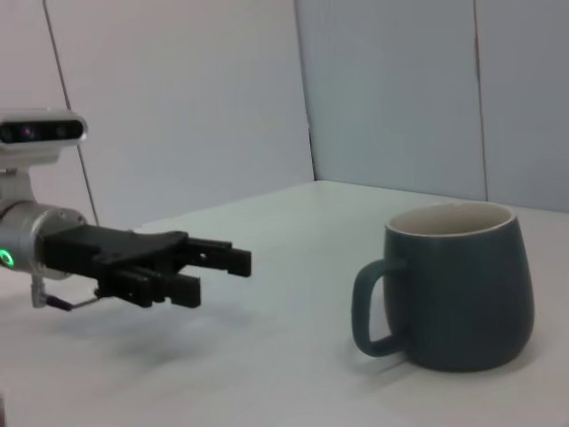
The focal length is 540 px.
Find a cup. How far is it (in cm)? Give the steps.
Position in the image: (453, 269)
Opposite edges: (354, 286), (531, 286)
Apparent span = 531 - 354 = 177 px
Physical span ≈ 11.2 cm
Distance from the camera = focal length × physical span / apparent span = 540 × 11.2 / 177 = 34.2 cm
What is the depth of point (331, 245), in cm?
62.6
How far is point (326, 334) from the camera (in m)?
0.408
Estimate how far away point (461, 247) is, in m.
0.310
